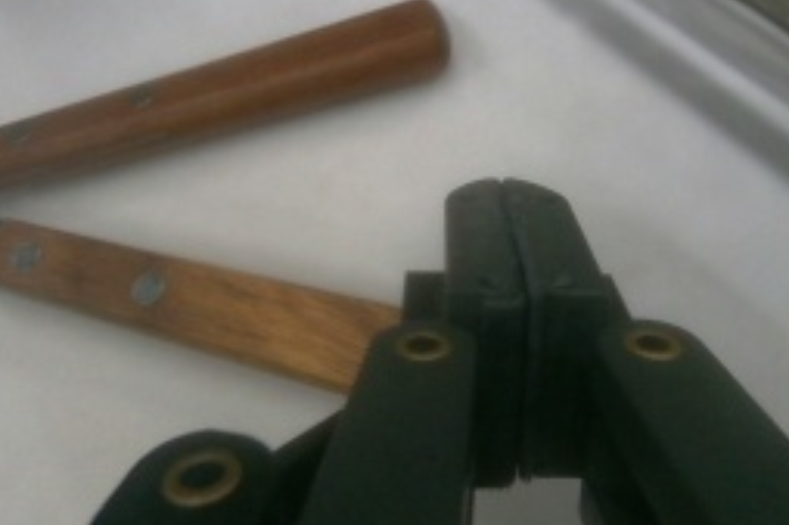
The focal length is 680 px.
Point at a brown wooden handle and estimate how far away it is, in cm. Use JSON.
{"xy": [380, 51], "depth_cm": 13.0}
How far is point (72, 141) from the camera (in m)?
0.13
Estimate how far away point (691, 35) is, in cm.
13.1
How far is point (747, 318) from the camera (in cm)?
10.8
